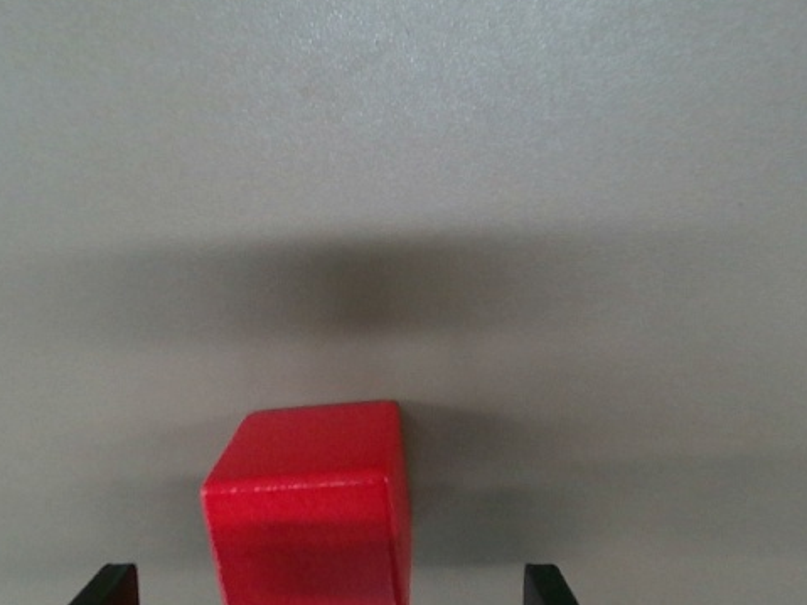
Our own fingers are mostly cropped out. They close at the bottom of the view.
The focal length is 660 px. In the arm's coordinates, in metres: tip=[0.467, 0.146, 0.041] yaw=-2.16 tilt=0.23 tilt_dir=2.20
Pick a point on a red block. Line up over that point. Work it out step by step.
Red block: pixel (309, 523)
Spot straight below the gripper: (334, 576)
Error right in the picture: about -0.006 m
Error up in the picture: about 0.016 m
Picture right, in the arm's axes = (cos(yaw), sin(yaw)) = (cos(-2.16), sin(-2.16)) = (-0.556, -0.831)
Picture up, in the arm's axes = (-sin(yaw), cos(yaw)) = (0.831, -0.556)
Move = error right * picture right + error up * picture up = -0.006 * (-0.556, -0.831) + 0.016 * (0.831, -0.556) = (0.017, -0.004) m
New position = tip + move = (0.467, 0.146) + (0.017, -0.004) = (0.484, 0.142) m
Length of the move = sqrt(0.017^2 + (-0.004)^2) = 0.017 m
Lined up to begin with (within 0.02 m)? 0.017 < 0.02, so yes
